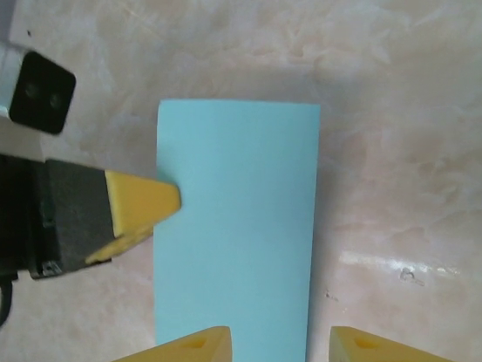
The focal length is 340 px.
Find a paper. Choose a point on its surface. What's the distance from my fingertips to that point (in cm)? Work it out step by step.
Where the fingertips would meet: at (281, 342), depth ≈ 9.3 cm
Paper: at (233, 253), depth ≈ 19.2 cm
Forward = object depth - fingertip depth = 19.2 - 9.3 = 9.9 cm
Right of the fingertips ≈ -2.6 cm
Down from the fingertips ≈ -1.3 cm
Total distance = sqrt(forward^2 + right^2 + down^2) = sqrt(9.9^2 + (-2.6)^2 + (-1.3)^2) = 10.3 cm
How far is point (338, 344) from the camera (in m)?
0.080
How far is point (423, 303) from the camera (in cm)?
20.1
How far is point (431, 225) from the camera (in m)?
0.204
